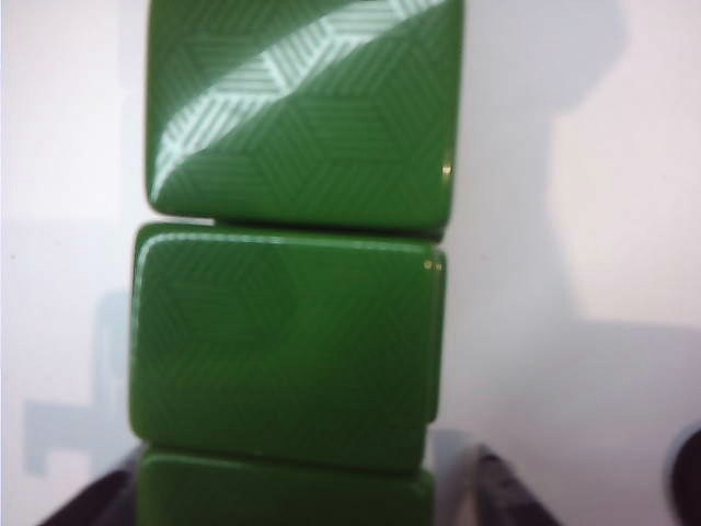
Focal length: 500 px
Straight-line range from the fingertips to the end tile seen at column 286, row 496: 2.5 cm.
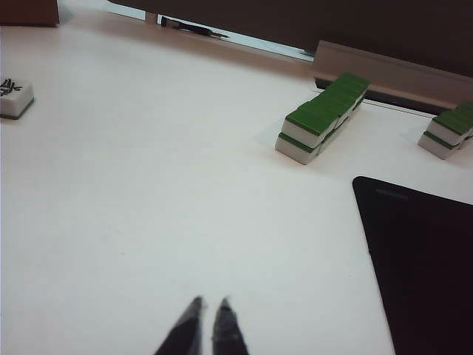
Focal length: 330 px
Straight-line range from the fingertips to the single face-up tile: 32.6 cm.
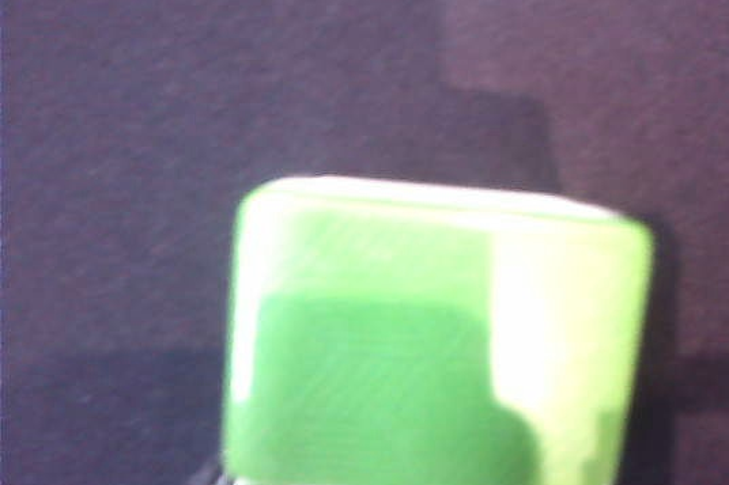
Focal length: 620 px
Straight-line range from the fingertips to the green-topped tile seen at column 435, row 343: 3.9 cm.
